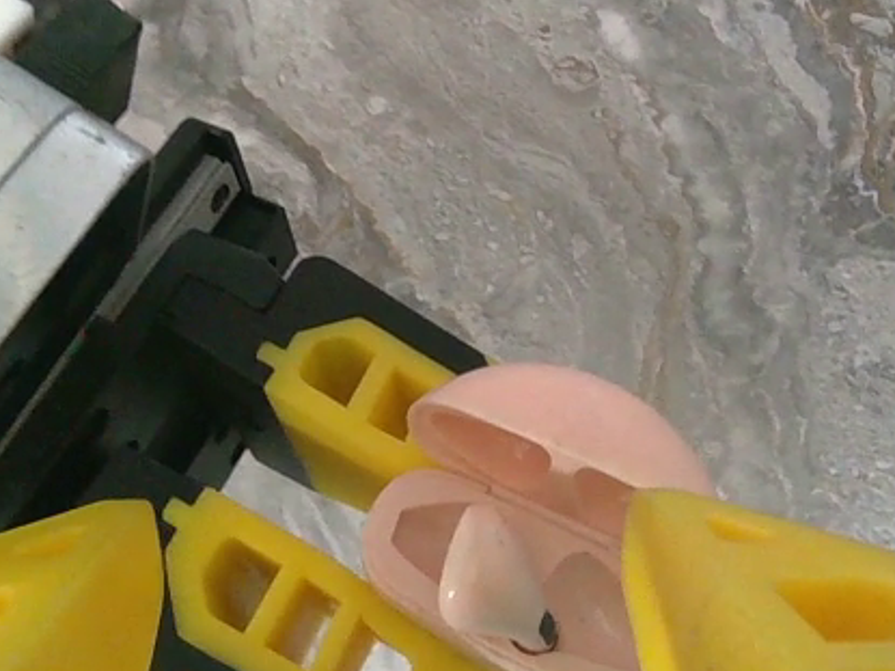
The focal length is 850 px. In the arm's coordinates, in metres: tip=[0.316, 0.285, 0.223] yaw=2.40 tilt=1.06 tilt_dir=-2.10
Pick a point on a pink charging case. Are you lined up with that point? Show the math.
Pink charging case: pixel (555, 447)
Going straight down, the gripper lands at: (457, 574)
Gap right in the picture ≈ 0.015 m
Gap up in the picture ≈ 0.014 m
Picture right, in the arm's axes = (cos(yaw), sin(yaw)) = (cos(2.40), sin(2.40)) = (-0.737, 0.675)
Picture up, in the arm's axes = (-sin(yaw), cos(yaw)) = (-0.675, -0.737)
Move = gap right * picture right + gap up * picture up = 0.015 * (-0.737, 0.675) + 0.014 * (-0.675, -0.737) = (-0.021, 0.000) m
Target = tip + move = (0.316, 0.285) + (-0.021, 0.000) = (0.295, 0.285) m
Distance to move = sqrt((-0.021)^2 + 0.000^2) = 0.021 m
Lined up (within 0.02 m)? 0.021 >= 0.02, so no
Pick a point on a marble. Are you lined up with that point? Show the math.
Marble: pixel (626, 22)
Going straight down, the gripper lands at: (457, 574)
Gap right in the picture ≈ 0.043 m
Gap up in the picture ≈ 0.252 m
Picture right, in the arm's axes = (cos(yaw), sin(yaw)) = (cos(2.40), sin(2.40)) = (-0.737, 0.675)
Picture up, in the arm's axes = (-sin(yaw), cos(yaw)) = (-0.675, -0.737)
Move = gap right * picture right + gap up * picture up = 0.043 * (-0.737, 0.675) + 0.252 * (-0.675, -0.737) = (-0.202, -0.157) m
Target = tip + move = (0.316, 0.285) + (-0.202, -0.157) = (0.114, 0.128) m
Distance to move = sqrt((-0.202)^2 + (-0.157)^2) = 0.256 m
Lined up (within 0.02 m)? 0.256 >= 0.02, so no
